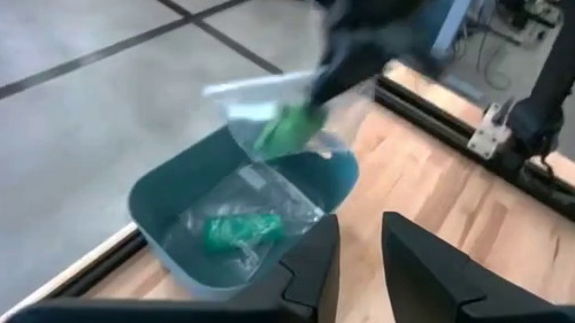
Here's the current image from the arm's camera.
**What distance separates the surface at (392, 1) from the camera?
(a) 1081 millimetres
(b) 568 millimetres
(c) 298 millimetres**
c

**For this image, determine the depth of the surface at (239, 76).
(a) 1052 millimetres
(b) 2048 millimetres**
b

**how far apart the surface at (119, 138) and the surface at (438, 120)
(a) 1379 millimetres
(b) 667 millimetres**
a

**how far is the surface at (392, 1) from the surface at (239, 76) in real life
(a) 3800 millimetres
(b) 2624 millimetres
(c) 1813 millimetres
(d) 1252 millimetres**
c

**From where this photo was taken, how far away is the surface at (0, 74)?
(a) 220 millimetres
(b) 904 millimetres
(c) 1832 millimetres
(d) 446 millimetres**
c

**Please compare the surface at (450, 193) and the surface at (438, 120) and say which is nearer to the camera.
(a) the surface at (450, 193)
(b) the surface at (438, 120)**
a

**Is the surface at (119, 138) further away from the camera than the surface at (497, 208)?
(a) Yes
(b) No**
a

